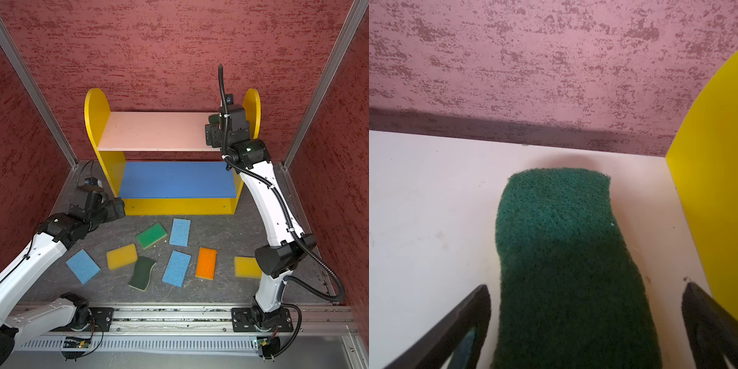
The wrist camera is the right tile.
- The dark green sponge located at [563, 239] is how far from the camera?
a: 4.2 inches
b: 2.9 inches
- a
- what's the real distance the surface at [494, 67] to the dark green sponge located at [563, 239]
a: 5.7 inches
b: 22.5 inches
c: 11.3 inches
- c
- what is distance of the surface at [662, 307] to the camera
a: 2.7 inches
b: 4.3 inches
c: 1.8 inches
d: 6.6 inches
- b
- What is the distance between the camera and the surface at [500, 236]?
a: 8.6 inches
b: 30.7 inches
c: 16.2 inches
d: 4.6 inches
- d
